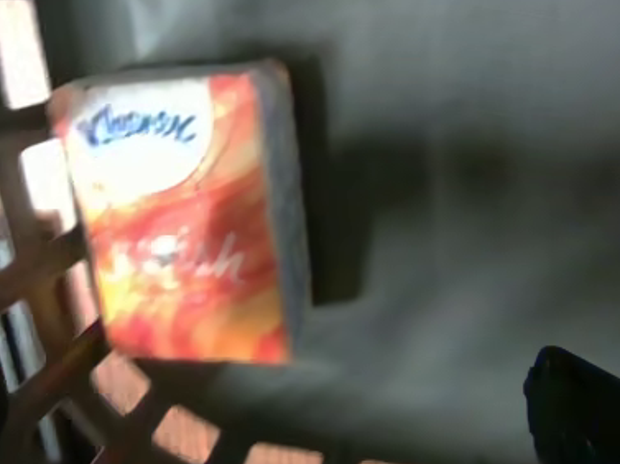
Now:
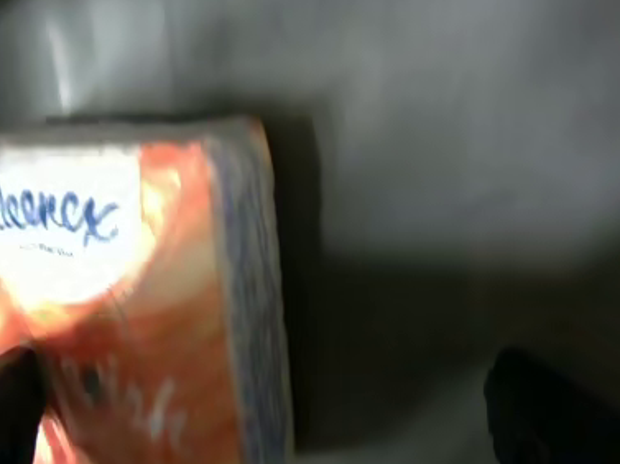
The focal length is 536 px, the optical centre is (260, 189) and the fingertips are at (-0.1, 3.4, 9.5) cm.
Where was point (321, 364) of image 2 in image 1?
[330, 236]
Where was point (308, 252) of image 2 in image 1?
[316, 153]
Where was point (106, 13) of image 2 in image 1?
out of view
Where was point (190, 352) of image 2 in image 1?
[241, 215]
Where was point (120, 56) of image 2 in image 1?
[180, 16]
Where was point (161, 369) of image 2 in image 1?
[222, 227]
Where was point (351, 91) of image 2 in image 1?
[344, 35]
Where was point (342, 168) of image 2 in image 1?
[342, 89]
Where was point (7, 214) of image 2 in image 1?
[115, 128]
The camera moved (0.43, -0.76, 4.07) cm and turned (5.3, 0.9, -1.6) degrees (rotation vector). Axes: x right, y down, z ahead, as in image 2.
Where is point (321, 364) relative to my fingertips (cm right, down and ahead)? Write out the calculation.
In image 1: (330, 236)
Lens distortion: small
Without the rotation = (330, 236) rotated by (-5.3, -0.9, 1.6) degrees = (320, 288)
Shift in y = 288 - 364 = -76 px
Pixels from centre = 288 - 189 = 99 px
Depth = (focal length · move down - pixels from centre · move ahead) / shift = (536 · (-0.76) - 99 · 4.07) / (-76) = (-407.36 - 402.93) / (-76) = -810.29 / (-76) = 10.7 cm
Right of the camera = (x - centre x) · depth / focal length = (321 - 260) · 10.7 / 536 = 1.2 cm
Down from the camera = (y - centre y) · depth / focal length = (364 - 189) · 10.7 / 536 = 3.5 cm
From the fingertips = (right, down, depth) - fingertips = (1.2, 3.5, 10.7) - (-0.1, 3.4, 9.5) = (1.3, 0.1, 1.2) cm
Between the fingers? maybe
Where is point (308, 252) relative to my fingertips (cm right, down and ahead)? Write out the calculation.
In image 1: (316, 153)
Lens distortion: small
Without the rotation = (316, 153) rotated by (-5.3, -0.9, 1.6) degrees = (308, 204)
Shift in y = 204 - 252 = -48 px
Pixels from centre = 204 - 189 = 15 px
Depth = (focal length · move down - pixels from centre · move ahead) / shift = (536 · (-0.76) - 15 · 4.07) / (-48) = (-407.36 - 61.05) / (-48) = -468.41 / (-48) = 9.8 cm
Right of the camera = (x - centre x) · depth / focal length = (308 - 260) · 9.8 / 536 = 0.9 cm
Down from the camera = (y - centre y) · depth / focal length = (252 - 189) · 9.8 / 536 = 1.2 cm
From the fingertips = (right, down, depth) - fingertips = (0.9, 1.2, 9.8) - (-0.1, 3.4, 9.5) = (1.0, -2.2, 0.3) cm
Between the fingers? no
